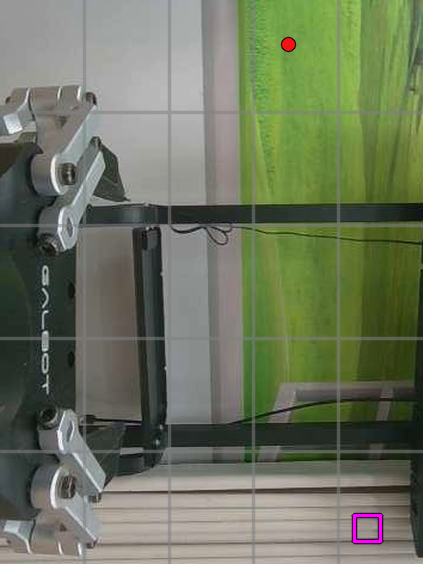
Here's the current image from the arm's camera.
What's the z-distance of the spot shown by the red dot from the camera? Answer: About 1103 millimetres.
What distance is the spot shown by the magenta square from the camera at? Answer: About 1092 millimetres.
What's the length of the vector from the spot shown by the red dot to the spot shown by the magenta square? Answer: About 1168 millimetres.
